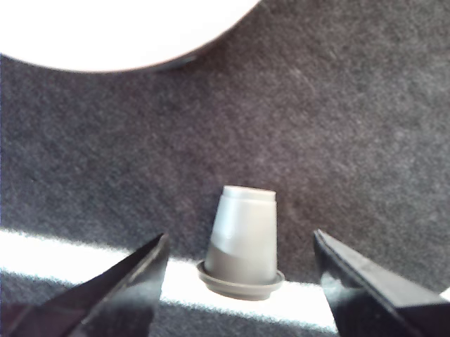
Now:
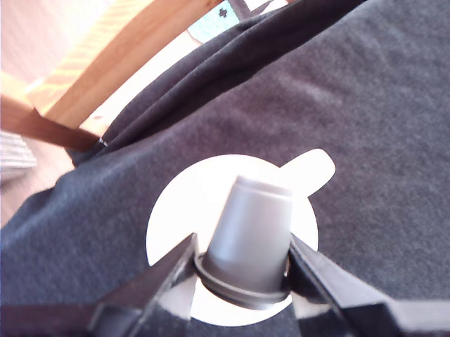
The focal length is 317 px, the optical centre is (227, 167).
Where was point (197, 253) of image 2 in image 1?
moved
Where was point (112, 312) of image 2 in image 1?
on the gripper
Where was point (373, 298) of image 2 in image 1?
on the gripper
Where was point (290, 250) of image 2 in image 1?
on the gripper
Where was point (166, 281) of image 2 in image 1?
on the gripper
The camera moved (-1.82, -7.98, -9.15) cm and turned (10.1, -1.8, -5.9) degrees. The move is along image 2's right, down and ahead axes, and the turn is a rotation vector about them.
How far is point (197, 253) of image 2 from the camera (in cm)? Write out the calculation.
In image 1: it moved, so can't triangulate
Estimated depth ~ 12.2 cm
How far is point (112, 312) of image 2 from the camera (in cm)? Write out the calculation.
In image 1: it moves with the camera, so can't triangulate
Estimated depth ~ 6.2 cm
